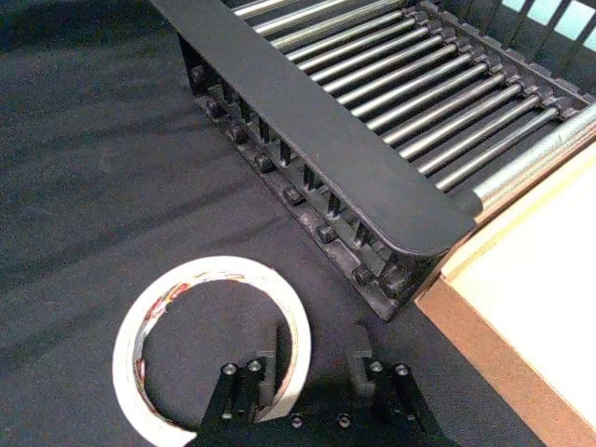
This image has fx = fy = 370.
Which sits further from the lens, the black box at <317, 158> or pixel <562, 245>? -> pixel <562, 245>
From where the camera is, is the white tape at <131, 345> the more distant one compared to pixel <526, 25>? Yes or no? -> no
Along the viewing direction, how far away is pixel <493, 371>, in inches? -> about 7in
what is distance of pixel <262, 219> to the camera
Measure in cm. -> about 22cm
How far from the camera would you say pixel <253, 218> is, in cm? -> about 23cm
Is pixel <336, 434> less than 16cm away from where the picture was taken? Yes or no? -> yes
